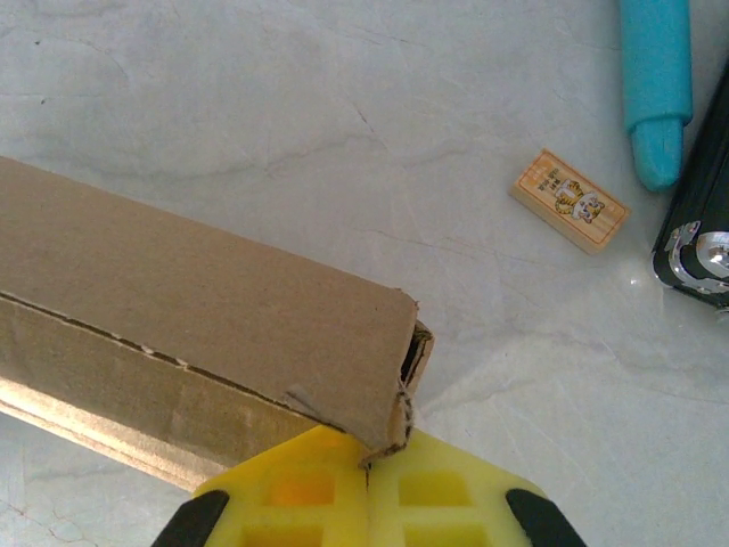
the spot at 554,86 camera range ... 27.4 centimeters
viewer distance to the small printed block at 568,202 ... 24.8 centimeters
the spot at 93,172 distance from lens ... 28.8 centimeters
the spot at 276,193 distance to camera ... 27.7 centimeters
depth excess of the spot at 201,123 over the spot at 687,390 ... 4.7 centimeters
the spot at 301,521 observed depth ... 5.8 centimeters
